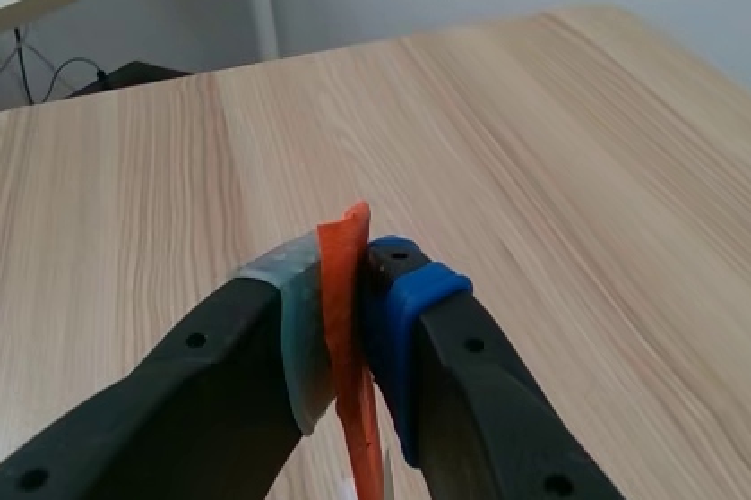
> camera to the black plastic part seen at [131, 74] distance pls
112.0 cm
